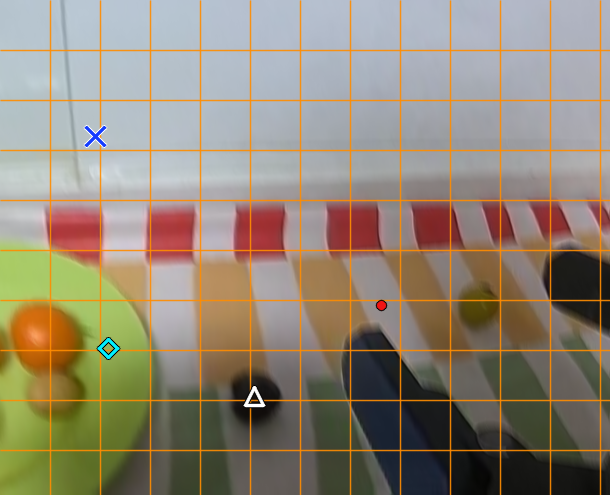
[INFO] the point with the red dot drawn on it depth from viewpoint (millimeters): 357
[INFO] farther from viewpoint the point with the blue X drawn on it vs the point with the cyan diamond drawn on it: point with the blue X drawn on it
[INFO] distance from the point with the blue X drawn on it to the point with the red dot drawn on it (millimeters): 229
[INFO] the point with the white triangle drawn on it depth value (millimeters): 260
